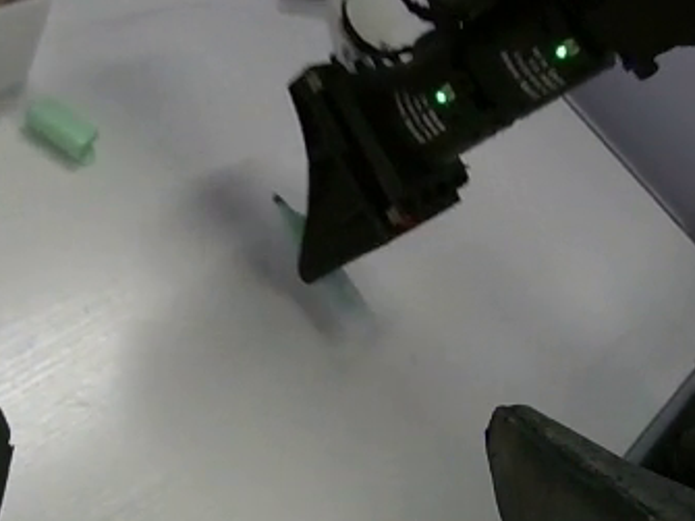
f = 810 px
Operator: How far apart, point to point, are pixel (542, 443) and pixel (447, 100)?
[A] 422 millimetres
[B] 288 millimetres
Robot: B
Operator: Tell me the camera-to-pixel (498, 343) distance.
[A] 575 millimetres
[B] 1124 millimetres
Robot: A
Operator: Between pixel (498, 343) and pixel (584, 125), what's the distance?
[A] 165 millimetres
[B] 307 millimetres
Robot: B
